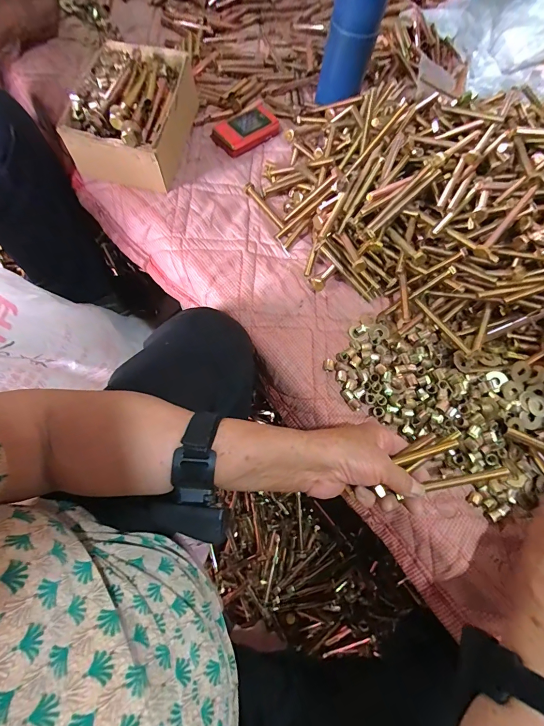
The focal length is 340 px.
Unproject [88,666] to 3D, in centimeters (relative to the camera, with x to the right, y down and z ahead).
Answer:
(-12.8, 21.1, 23.6)

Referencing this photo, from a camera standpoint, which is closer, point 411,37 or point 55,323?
point 55,323

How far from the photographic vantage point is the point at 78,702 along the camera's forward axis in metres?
0.222

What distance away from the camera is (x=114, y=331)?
701 millimetres

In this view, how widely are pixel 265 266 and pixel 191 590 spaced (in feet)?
1.278

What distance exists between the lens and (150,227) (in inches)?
18.49

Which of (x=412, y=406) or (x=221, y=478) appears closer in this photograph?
(x=221, y=478)

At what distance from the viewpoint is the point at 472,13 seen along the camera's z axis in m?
0.665

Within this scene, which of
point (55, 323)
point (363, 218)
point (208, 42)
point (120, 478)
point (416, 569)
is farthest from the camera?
point (208, 42)

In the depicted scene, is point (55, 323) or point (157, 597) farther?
point (55, 323)

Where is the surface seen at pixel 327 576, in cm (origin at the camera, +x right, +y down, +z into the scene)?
(9.7, 37.1, 59.2)

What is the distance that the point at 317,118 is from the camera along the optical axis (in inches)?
23.06

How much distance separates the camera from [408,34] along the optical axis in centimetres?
66.9

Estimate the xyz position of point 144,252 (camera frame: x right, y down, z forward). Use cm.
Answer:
(-18.3, -16.0, 49.0)

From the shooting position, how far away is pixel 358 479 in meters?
0.300

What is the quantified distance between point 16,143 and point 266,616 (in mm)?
829

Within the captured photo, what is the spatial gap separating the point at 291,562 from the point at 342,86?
0.836 meters

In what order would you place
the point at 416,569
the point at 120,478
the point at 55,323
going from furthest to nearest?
1. the point at 55,323
2. the point at 416,569
3. the point at 120,478

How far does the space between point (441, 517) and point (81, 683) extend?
1.124 feet

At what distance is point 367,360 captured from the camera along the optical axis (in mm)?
416

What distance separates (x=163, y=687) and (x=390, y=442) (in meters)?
0.280

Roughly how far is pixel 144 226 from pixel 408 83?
59.1 centimetres

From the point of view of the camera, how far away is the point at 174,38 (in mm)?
607
